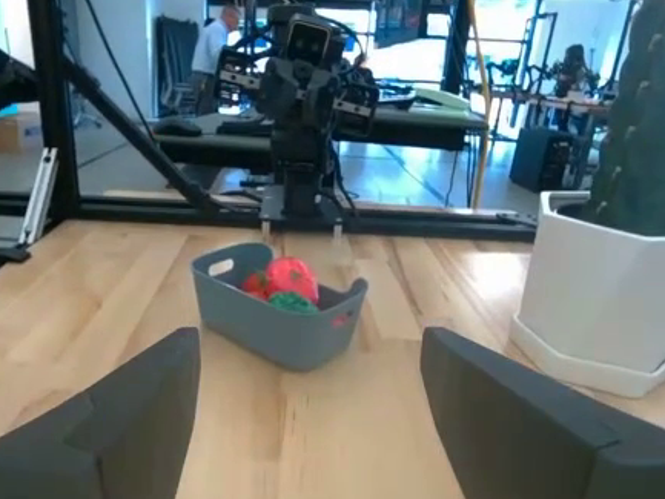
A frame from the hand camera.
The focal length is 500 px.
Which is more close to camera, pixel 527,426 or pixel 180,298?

pixel 527,426

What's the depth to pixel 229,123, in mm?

It's roughly 1151 millimeters from the lens.

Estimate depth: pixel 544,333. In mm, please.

Roughly 452 millimeters.

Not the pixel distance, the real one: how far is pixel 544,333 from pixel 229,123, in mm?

Straight line: 895 millimeters.

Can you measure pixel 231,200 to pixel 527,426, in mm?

Roughly 844 millimeters in a straight line.

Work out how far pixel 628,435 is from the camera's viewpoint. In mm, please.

I'd say 66 millimeters.

